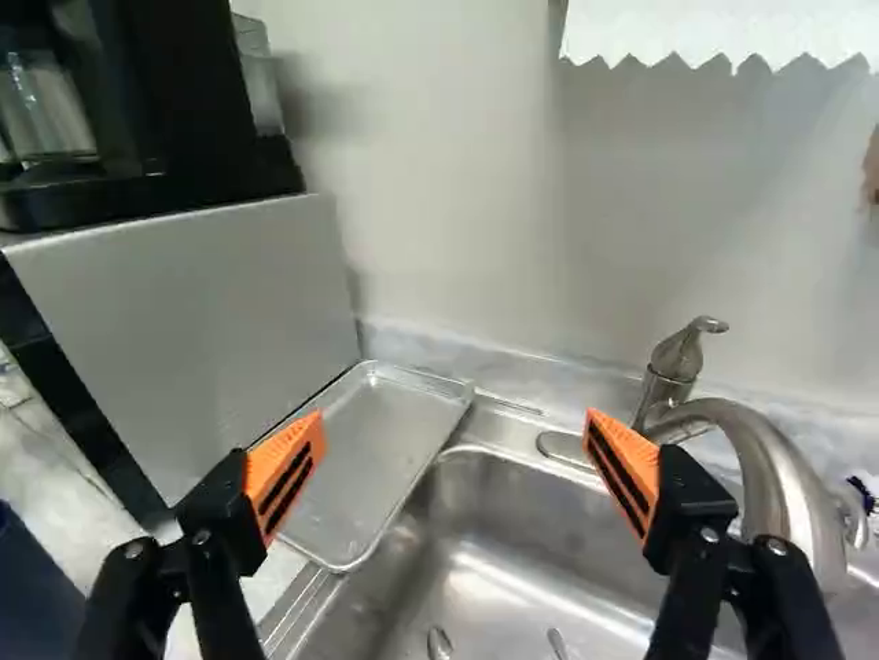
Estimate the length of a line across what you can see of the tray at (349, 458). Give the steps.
Real span ~ 31.7 cm
Edge pixels: (292, 544), (408, 370)
Span in the image = sqrt((408 - 292)**2 + (544 - 370)**2) = 209 px
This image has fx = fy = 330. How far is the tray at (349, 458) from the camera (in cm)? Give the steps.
Depth = focal length * real span / span in the image = 330 * 31.7 / 209 = 50.1 cm
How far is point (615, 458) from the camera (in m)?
0.143
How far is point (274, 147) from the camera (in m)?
0.417
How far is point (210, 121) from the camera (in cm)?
34.0
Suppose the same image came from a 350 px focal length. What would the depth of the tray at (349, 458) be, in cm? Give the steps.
Depth = focal length * real span / span in the image = 350 * 31.7 / 209 = 53.1 cm
